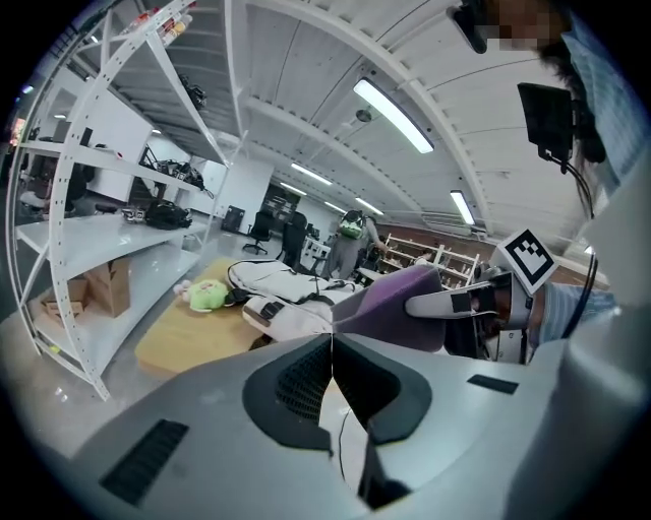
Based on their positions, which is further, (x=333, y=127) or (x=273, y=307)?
(x=333, y=127)

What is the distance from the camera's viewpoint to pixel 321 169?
413.5 centimetres

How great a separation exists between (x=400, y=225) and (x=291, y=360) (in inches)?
228.68

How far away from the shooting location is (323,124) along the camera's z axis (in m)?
2.24

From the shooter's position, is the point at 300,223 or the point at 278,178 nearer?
the point at 300,223

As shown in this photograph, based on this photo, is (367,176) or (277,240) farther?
(277,240)

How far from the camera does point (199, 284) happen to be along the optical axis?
33.3 cm

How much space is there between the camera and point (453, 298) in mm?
144

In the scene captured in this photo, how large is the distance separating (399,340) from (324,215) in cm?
546.5

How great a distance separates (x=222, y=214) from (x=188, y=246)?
10.445 ft

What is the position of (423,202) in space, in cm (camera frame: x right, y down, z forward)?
(255.8, -155.0, 363.7)

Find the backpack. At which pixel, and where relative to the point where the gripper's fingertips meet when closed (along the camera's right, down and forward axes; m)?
(274, 289), offset (-0.156, 0.029, 0.292)

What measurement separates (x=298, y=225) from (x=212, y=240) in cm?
266.9

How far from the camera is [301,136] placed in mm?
2778

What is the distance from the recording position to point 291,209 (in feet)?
16.73

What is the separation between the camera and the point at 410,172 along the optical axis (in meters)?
2.69

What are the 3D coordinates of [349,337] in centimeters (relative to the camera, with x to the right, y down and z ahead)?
(1.4, 5.3, 9.7)

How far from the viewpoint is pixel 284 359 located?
69mm
